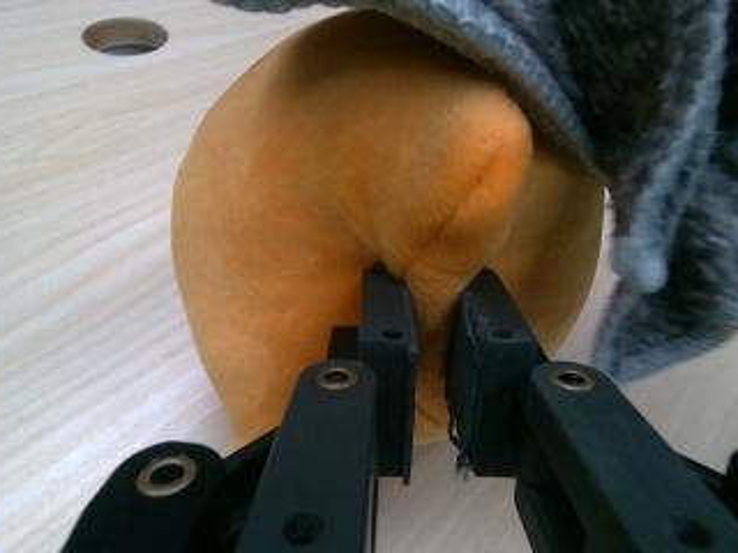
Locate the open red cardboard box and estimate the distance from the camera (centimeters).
Not in the image
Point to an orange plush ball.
(356, 173)
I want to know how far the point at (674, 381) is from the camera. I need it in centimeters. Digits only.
20.6
